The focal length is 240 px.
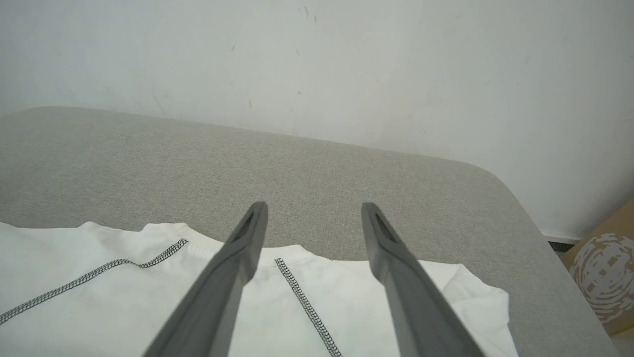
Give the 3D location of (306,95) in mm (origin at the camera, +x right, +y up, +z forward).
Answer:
(-20, 196, 584)

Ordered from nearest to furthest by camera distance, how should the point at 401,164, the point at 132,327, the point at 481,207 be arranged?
1. the point at 132,327
2. the point at 481,207
3. the point at 401,164

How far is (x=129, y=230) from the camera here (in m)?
0.272

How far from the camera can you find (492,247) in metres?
0.321

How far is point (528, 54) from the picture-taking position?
46.9 cm

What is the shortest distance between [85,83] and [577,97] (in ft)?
3.943

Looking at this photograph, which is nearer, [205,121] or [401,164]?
[401,164]

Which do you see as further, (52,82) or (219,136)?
(52,82)

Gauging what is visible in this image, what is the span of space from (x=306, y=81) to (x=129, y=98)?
0.491m

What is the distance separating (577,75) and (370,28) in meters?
0.447

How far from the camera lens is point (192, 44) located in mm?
537

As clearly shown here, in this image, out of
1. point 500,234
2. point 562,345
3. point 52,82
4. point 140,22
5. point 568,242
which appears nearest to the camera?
point 562,345

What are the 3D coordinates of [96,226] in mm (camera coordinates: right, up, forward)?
(-245, -55, 267)

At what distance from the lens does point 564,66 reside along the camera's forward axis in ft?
1.550

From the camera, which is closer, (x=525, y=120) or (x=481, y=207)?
(x=481, y=207)

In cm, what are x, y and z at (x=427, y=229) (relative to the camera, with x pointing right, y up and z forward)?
(15.2, -7.0, 32.8)

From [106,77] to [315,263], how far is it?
73.7 cm

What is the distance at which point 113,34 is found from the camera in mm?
540

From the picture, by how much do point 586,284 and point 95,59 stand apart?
1.428 meters

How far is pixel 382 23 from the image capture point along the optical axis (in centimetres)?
47.1

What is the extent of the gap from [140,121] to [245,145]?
9.15 inches

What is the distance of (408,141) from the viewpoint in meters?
0.628

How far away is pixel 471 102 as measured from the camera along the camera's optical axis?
0.546 metres
